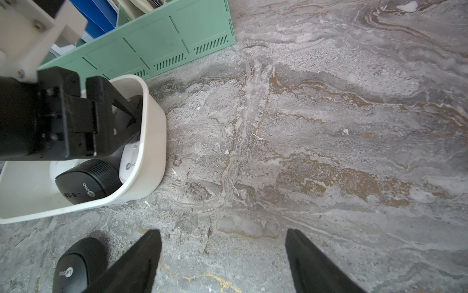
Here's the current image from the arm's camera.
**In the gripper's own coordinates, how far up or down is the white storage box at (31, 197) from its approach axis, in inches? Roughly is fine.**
4 inches down.

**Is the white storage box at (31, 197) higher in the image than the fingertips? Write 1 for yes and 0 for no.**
1.

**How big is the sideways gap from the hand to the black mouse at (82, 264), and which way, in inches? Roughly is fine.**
7 inches left.

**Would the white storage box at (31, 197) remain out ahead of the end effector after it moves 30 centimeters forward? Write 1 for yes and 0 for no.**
0

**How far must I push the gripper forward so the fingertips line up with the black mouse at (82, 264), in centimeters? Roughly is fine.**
5 centimeters.

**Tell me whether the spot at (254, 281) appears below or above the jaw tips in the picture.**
Below.

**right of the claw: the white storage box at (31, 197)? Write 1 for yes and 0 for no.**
0

